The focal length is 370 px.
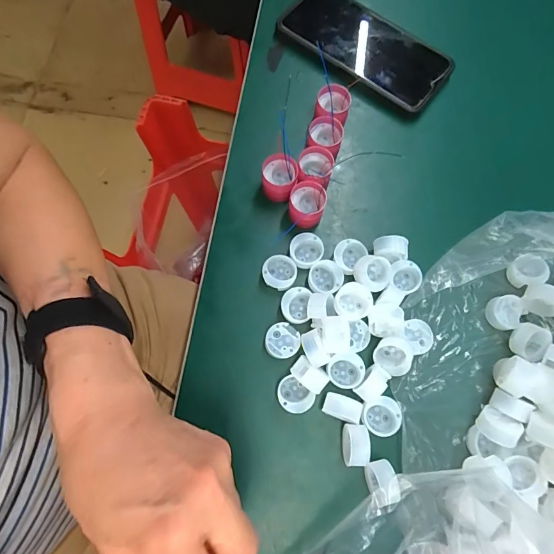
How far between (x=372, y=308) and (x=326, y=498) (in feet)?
0.457

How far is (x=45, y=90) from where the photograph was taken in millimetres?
1194

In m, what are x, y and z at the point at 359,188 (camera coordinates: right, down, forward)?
(0.074, -0.080, 0.334)

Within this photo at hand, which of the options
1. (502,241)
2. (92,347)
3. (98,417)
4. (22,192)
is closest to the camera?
(98,417)

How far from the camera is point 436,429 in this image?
0.277 meters

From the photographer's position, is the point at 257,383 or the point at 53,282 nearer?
the point at 53,282

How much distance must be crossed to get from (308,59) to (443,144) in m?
0.550

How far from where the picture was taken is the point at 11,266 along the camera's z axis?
0.817ft

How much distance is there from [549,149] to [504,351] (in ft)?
2.313

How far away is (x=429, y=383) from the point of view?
28.5 centimetres

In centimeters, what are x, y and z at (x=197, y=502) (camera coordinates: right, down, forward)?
(-3.7, 10.4, 17.5)

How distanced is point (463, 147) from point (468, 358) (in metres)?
0.653

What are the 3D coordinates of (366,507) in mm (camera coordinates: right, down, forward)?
(57, 146, 238)

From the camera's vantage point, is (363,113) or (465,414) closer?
(465,414)

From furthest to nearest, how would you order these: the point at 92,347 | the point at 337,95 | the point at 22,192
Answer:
the point at 337,95 > the point at 22,192 > the point at 92,347

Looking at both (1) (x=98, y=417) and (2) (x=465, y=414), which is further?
(2) (x=465, y=414)

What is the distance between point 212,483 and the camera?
18.3cm

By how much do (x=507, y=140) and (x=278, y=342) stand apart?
2.501ft

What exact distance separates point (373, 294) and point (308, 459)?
131 millimetres

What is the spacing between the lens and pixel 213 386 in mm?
289

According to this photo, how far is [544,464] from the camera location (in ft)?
0.796

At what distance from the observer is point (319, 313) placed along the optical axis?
0.903ft

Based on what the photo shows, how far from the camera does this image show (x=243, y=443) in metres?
0.277
